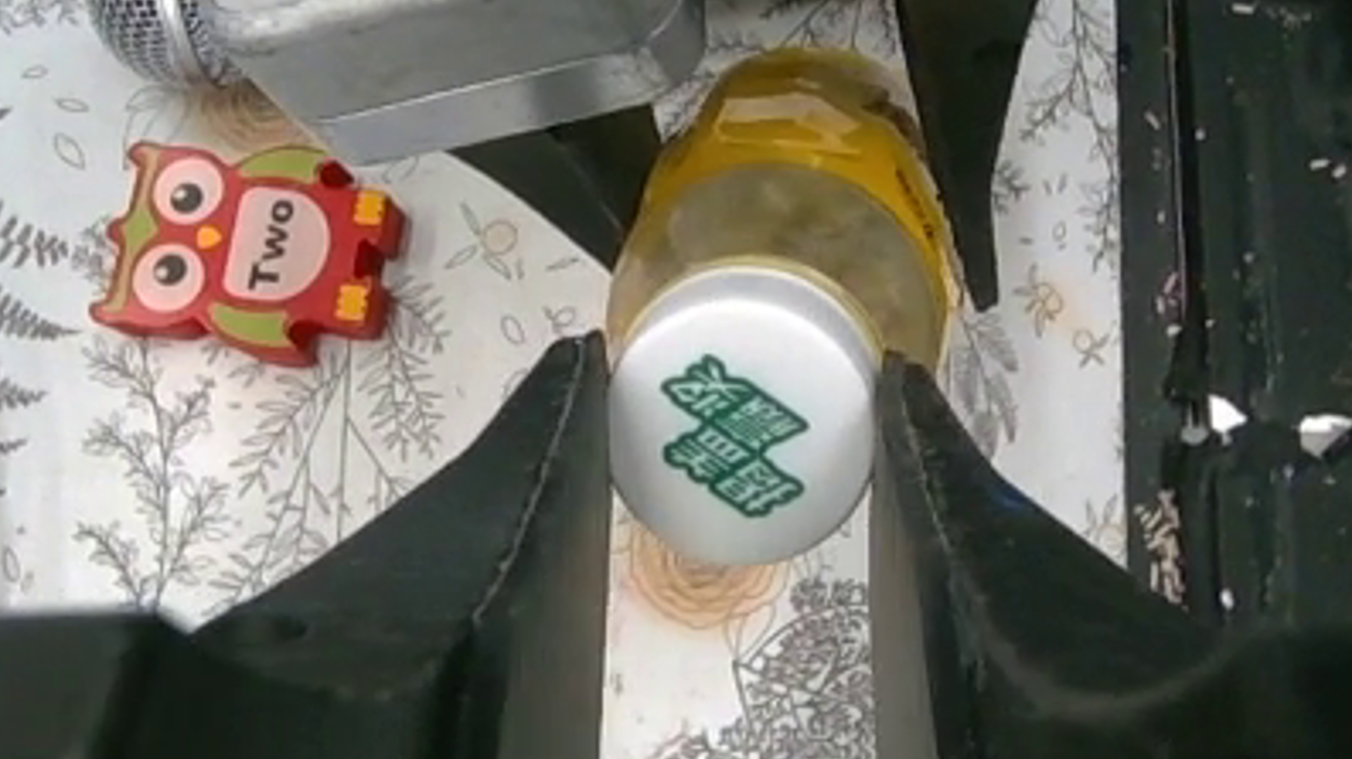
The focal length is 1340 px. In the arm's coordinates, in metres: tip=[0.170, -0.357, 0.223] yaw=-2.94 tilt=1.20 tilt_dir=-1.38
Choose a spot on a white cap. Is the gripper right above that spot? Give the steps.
White cap: at (744, 379)
Going straight down, the gripper lands at: (747, 384)
Offset right in the image ≈ -0.001 m
Offset up in the image ≈ -0.002 m
Image right, in the arm's axes = (cos(yaw), sin(yaw)) = (cos(-2.94), sin(-2.94)) = (-0.980, -0.200)
Image up, in the arm's axes = (-sin(yaw), cos(yaw)) = (0.200, -0.980)
Move = offset right * image right + offset up * image up = -0.001 * (-0.980, -0.200) + (-0.002) * (0.200, -0.980) = (0.001, 0.002) m
Target = tip + move = (0.170, -0.357) + (0.001, 0.002) = (0.171, -0.355) m
Length of the move = sqrt(0.001^2 + 0.002^2) = 0.002 m
Lined up (within 0.02 m)? 0.002 < 0.02, so yes
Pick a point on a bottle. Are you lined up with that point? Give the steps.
Bottle: at (791, 209)
Going straight down, the gripper lands at: (747, 384)
Offset right in the image ≈ 0.006 m
Offset up in the image ≈ 0.028 m
Image right, in the arm's axes = (cos(yaw), sin(yaw)) = (cos(-2.94), sin(-2.94)) = (-0.980, -0.200)
Image up, in the arm's axes = (-sin(yaw), cos(yaw)) = (0.200, -0.980)
Move = offset right * image right + offset up * image up = 0.006 * (-0.980, -0.200) + 0.028 * (0.200, -0.980) = (0.000, -0.029) m
Target = tip + move = (0.170, -0.357) + (0.000, -0.029) = (0.170, -0.386) m
Length of the move = sqrt(0.000^2 + (-0.029)^2) = 0.029 m
Lined up (within 0.02 m)? 0.029 >= 0.02, so no
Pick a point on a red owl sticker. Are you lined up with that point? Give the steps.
Red owl sticker: at (260, 253)
Going straight down, the gripper lands at: (747, 384)
Offset right in the image ≈ -0.119 m
Offset up in the image ≈ 0.067 m
Image right, in the arm's axes = (cos(yaw), sin(yaw)) = (cos(-2.94), sin(-2.94)) = (-0.980, -0.200)
Image up, in the arm's axes = (-sin(yaw), cos(yaw)) = (0.200, -0.980)
Move = offset right * image right + offset up * image up = -0.119 * (-0.980, -0.200) + 0.067 * (0.200, -0.980) = (0.130, -0.042) m
Target = tip + move = (0.170, -0.357) + (0.130, -0.042) = (0.300, -0.399) m
Length of the move = sqrt(0.130^2 + (-0.042)^2) = 0.137 m
Lined up (within 0.02 m)? 0.137 >= 0.02, so no
